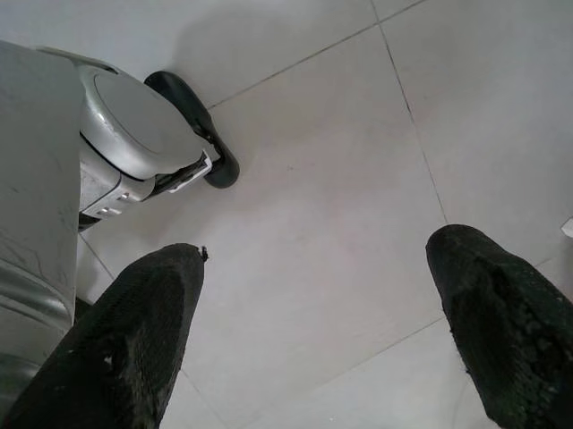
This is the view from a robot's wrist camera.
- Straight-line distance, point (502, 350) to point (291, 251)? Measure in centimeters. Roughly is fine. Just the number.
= 63
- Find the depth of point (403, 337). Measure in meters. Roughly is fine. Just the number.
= 0.80
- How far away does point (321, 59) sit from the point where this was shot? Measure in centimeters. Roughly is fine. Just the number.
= 60
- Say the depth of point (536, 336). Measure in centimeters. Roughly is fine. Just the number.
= 6
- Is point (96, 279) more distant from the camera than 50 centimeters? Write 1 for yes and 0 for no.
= 1
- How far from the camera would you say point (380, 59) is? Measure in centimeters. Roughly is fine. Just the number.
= 62
